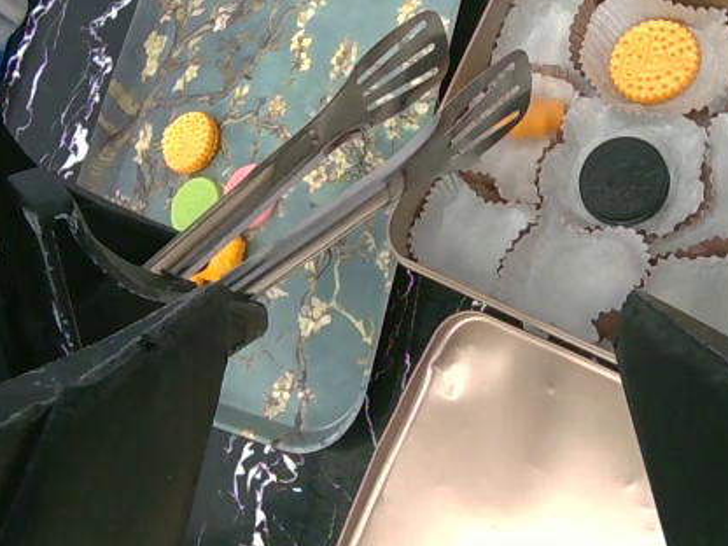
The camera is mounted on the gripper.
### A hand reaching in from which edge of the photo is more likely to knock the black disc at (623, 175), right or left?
right

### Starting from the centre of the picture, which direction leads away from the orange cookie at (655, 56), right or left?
left

